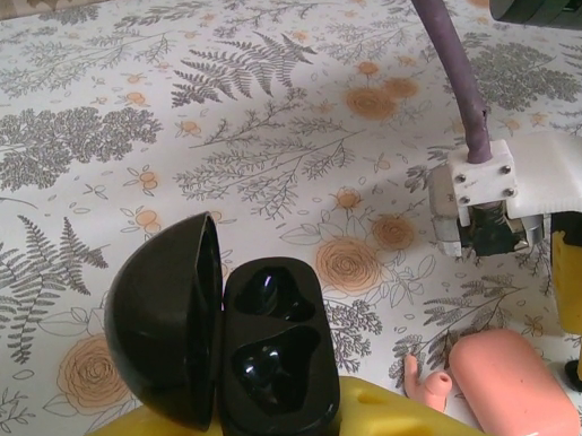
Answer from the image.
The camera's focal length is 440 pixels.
1. depth of the point at (241, 409)
I need it in millimeters. Leave out the unit.
66
2. How far off is the point at (18, 154) from whoever took this picture (millimeters)? Leave out the unit.
302
3. Could you figure out which of the point at (216, 419) and the point at (387, 27) is farther away?
point at (387, 27)
